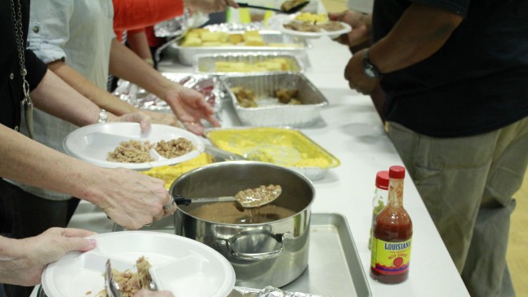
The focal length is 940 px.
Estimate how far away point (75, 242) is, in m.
1.427
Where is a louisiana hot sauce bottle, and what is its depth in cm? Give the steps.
Pixel: (392, 234)
Opposite edges: (388, 283), (397, 166)
Span in pixels = √((397 - 388)² + (283 - 166)²) = 117 px
True span ≈ 19.4 cm
Depth = focal length · true span / span in pixels = 940 · 19.4 / 117 = 155.9 cm
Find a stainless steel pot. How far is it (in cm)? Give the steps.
Pixel: (250, 241)
Opposite edges: (187, 172), (306, 263)
Span in pixels = √((306 - 187)² + (263 - 172)²) = 150 px
True span ≈ 24.5 cm
Depth = focal length · true span / span in pixels = 940 · 24.5 / 150 = 153.5 cm
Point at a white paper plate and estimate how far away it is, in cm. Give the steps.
Pixel: (123, 252)
Opposite edges: (42, 277), (231, 265)
Span in pixels = √((231 - 42)² + (277 - 265)²) = 189 px
True span ≈ 28.6 cm
Depth = focal length · true span / span in pixels = 940 · 28.6 / 189 = 142.2 cm
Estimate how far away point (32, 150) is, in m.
1.523
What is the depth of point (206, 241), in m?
1.508
